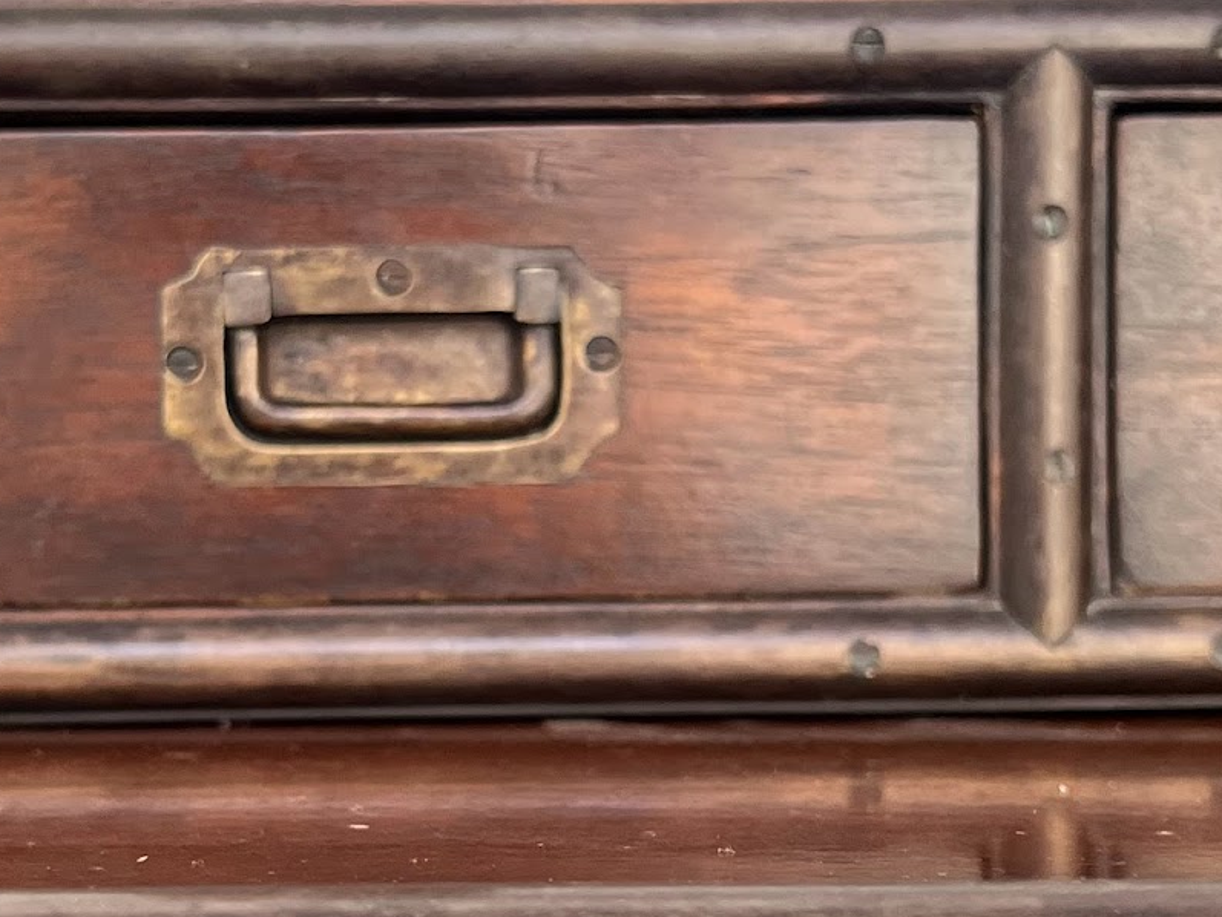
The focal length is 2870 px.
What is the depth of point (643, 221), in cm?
57.9
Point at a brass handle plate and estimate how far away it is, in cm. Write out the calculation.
Location: (391, 365)
Edge pixels: (163, 365), (618, 365)
Span in pixels = 618 − 163 = 455 px
Physical span ≈ 9.2 cm
Depth = focal length × physical span / span in pixels = 2870 × 9.2 / 455 = 58.0 cm
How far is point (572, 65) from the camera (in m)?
0.57
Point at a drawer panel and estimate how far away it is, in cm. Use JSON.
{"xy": [120, 508], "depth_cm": 57.7}
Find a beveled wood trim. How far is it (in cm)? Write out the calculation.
Location: (1046, 350)
Edge pixels: (1046, 638), (1052, 49)
Span in pixels = √((1052 − 1046)² + (638 − 49)²) = 589 px
Physical span ≈ 11.8 cm
Depth = focal length × physical span / span in pixels = 2870 × 11.8 / 589 = 57.5 cm
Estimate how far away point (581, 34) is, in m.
0.57
